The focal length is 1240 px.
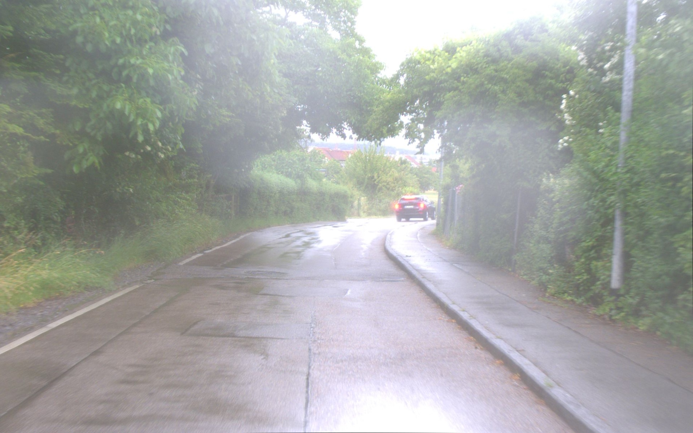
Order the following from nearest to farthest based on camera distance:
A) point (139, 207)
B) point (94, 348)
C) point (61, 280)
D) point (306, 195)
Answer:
point (94, 348)
point (61, 280)
point (139, 207)
point (306, 195)

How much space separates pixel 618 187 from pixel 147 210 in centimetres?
1201

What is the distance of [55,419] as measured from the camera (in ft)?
27.4

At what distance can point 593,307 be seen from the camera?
52.6 feet

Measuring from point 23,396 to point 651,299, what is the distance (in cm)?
680

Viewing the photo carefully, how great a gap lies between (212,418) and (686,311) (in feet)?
18.8

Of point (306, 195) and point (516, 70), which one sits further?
point (306, 195)

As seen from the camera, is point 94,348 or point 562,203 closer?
point 94,348

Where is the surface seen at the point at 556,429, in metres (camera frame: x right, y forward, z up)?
(1.43, 8.31, -1.45)

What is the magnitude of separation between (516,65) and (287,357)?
492 inches

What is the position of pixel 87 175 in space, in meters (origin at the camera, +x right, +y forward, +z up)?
(-3.88, 18.68, 0.55)

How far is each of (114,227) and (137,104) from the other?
6.01 meters

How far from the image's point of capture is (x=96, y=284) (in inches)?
700

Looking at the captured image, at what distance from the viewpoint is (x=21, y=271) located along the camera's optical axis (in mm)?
16969

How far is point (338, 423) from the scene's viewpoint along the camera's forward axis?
838cm

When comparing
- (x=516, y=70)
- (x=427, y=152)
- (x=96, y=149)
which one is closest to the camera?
(x=96, y=149)

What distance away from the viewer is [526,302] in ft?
58.5

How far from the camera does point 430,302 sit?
1854cm

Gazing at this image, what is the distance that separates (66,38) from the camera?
19961 millimetres

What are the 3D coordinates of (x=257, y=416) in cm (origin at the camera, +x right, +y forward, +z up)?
(-60, 856, -141)

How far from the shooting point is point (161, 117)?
1804 cm

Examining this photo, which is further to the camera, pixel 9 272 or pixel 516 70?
pixel 516 70

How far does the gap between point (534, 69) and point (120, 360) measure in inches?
479
